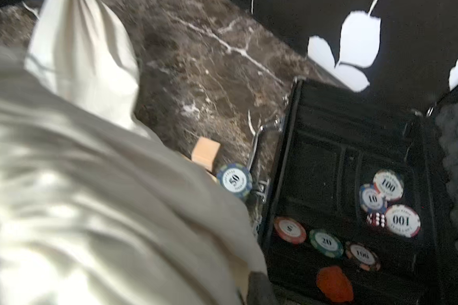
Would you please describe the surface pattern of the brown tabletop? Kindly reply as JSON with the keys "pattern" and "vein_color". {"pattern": "marbled", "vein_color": "white"}
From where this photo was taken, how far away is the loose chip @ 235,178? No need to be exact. 29 cm
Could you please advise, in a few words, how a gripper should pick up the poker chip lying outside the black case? Pinch it gently by its edges.
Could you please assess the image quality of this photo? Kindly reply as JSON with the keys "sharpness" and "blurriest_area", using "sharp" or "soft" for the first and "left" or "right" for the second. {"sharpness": "soft", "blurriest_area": "left"}
